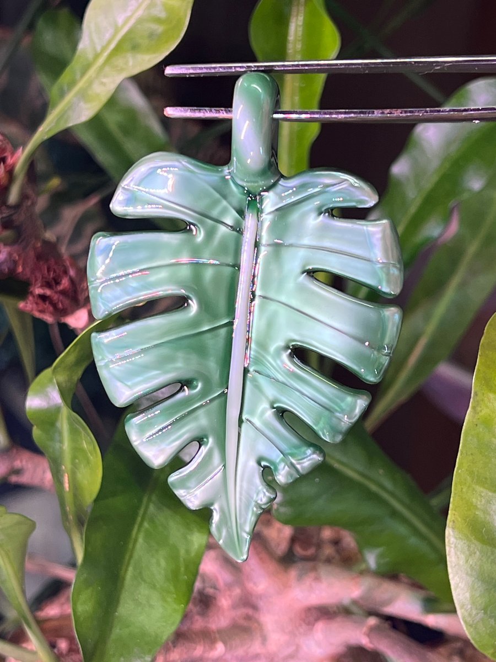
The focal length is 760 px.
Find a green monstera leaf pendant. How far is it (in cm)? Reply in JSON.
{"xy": [240, 314], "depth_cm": 10.4}
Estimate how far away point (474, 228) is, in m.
0.147
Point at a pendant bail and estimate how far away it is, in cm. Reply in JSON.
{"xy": [254, 132], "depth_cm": 9.7}
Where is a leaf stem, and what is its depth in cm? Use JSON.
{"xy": [23, 166], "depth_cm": 12.0}
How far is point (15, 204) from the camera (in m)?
0.121
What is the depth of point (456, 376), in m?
0.176
